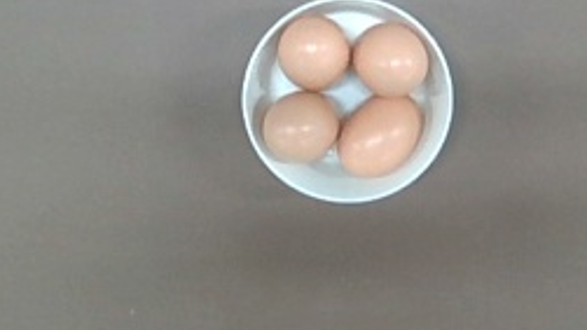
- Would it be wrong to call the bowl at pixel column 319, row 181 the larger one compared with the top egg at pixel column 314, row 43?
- No.
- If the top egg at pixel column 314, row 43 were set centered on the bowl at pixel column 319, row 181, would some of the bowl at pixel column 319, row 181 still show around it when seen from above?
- Yes.
